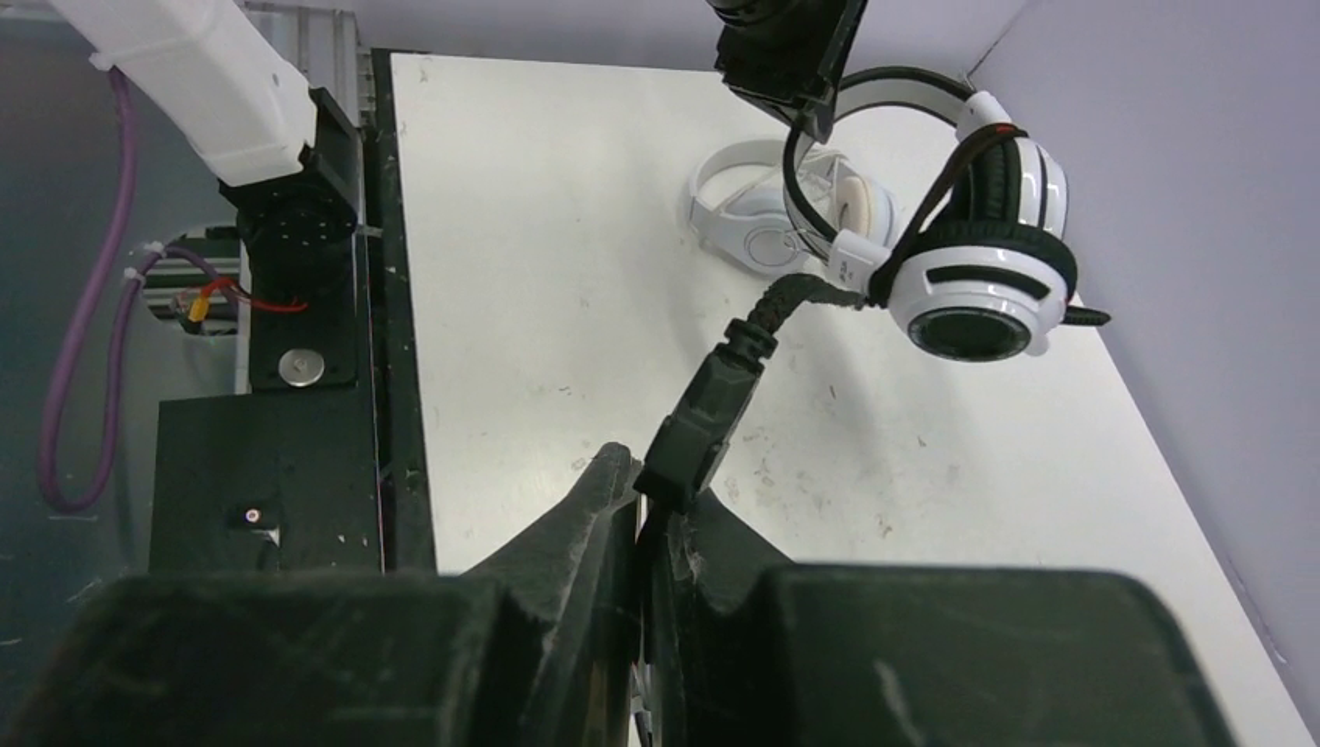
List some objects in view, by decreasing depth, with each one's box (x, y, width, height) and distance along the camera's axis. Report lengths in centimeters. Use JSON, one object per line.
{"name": "white headphones", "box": [682, 139, 213, 138], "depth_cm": 58.9}
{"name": "white headphones", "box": [781, 67, 327, 294], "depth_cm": 36.2}

